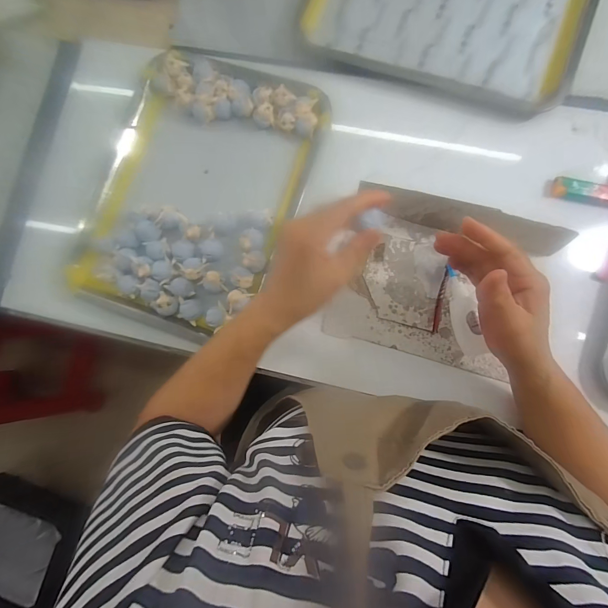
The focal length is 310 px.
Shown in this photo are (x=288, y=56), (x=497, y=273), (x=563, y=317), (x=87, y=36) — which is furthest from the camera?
(x=87, y=36)

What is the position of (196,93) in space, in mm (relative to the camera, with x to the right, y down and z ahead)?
(-139, -274, 397)

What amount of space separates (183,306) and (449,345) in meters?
0.317

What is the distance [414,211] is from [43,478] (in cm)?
181.4

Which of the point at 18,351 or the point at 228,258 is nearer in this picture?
the point at 228,258

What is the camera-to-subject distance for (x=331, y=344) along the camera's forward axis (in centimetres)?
38.0

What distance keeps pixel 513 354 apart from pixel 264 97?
403 mm

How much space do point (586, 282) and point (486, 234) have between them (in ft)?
0.718

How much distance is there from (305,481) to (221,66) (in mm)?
478

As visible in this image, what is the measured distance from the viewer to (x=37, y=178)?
43.0 cm

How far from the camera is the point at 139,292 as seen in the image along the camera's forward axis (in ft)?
1.252

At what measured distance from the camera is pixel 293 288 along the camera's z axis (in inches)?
9.96

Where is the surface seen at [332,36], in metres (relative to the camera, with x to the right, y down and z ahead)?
(0.039, -0.363, 0.411)

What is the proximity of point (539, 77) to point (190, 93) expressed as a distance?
17.44 inches

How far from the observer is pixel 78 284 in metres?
0.388

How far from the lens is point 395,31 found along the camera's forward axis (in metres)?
0.406

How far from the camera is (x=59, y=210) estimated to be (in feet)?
1.478

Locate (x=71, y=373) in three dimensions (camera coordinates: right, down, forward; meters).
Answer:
(-0.924, 0.273, 1.235)

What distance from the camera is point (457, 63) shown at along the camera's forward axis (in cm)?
39.3

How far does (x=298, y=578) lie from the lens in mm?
145

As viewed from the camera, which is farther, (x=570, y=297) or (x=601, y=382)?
(x=570, y=297)

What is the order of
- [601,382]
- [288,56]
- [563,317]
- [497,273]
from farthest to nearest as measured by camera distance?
[288,56]
[563,317]
[601,382]
[497,273]

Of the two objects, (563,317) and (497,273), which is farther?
(563,317)
